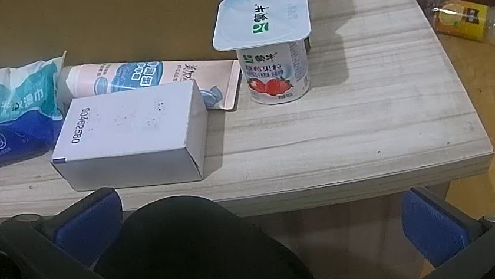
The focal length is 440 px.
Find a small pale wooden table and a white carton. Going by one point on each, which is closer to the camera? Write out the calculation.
Small pale wooden table: pixel (385, 62), depth ≈ 32.8 cm
White carton: pixel (137, 135), depth ≈ 26.8 cm
Comparison: 26.8 < 32.8
Answer: white carton
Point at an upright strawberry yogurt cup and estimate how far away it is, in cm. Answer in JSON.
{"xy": [270, 47], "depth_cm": 27.9}
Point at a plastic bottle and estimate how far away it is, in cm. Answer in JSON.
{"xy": [479, 20], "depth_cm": 94.1}
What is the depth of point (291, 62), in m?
0.291
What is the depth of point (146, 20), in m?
0.326
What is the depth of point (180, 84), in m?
0.295
